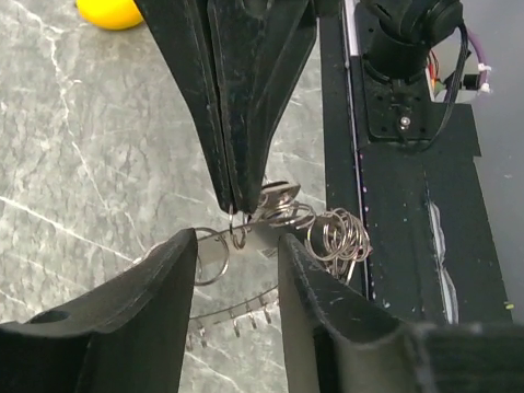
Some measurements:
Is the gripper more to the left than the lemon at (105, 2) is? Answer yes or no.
no

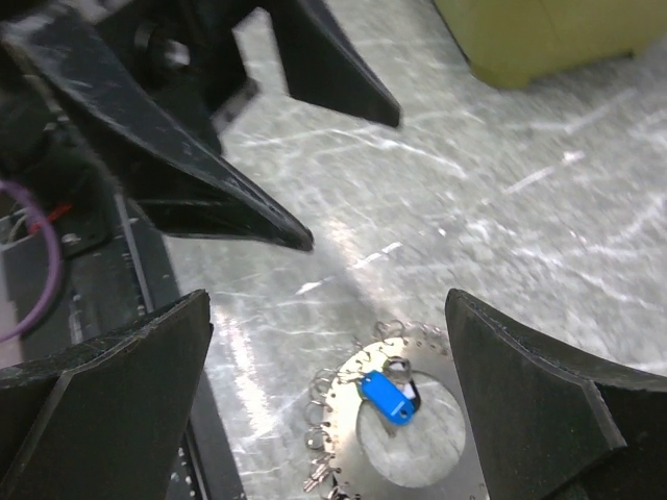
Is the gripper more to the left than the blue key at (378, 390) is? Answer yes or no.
yes

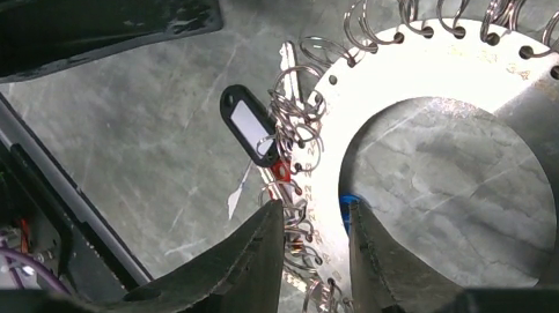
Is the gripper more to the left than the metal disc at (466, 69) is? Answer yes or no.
yes

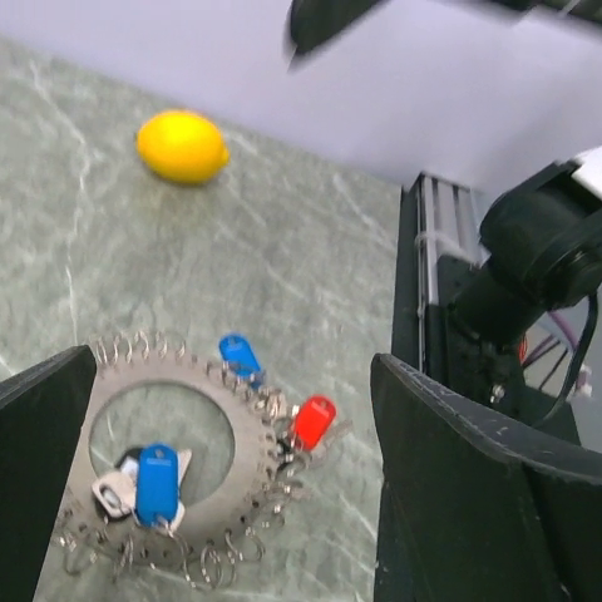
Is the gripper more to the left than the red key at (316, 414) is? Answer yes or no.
yes

